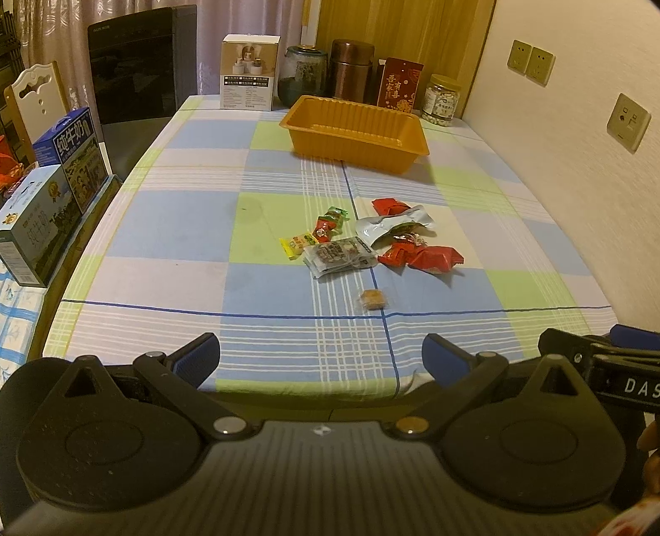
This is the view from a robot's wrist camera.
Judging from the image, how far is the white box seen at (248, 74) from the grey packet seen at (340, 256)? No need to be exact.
Roughly 0.55 m.
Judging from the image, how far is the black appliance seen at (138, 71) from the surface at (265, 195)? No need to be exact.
Roughly 0.74 m.
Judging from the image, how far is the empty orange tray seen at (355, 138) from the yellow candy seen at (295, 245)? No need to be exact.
Roughly 0.24 m.
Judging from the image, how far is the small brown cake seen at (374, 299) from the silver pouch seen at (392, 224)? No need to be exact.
Roughly 0.12 m.
